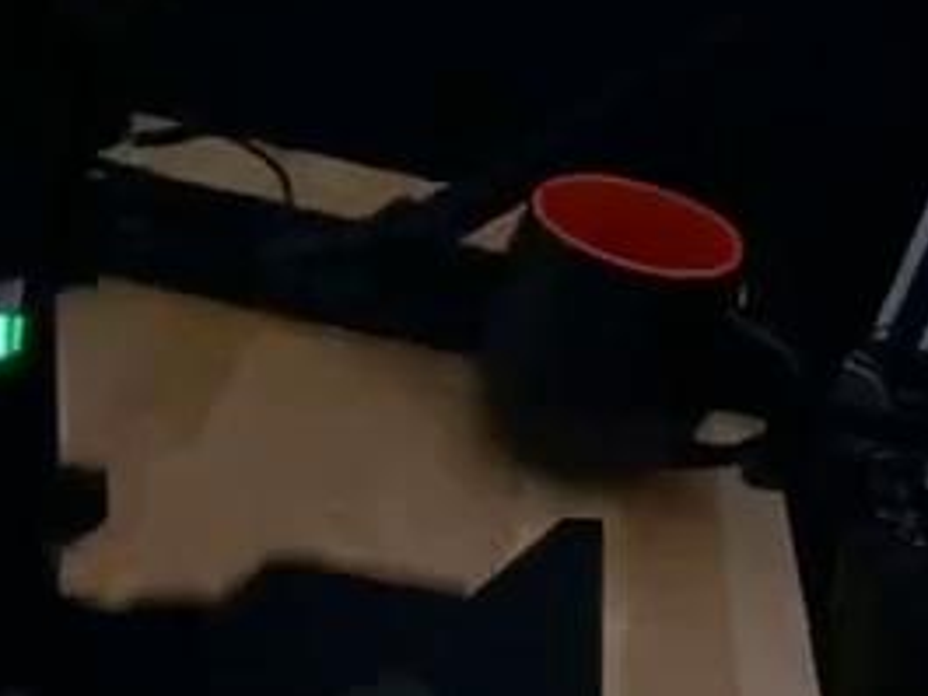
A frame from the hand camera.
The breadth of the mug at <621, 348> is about 4.3 inches.
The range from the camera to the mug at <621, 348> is 17.5 inches.
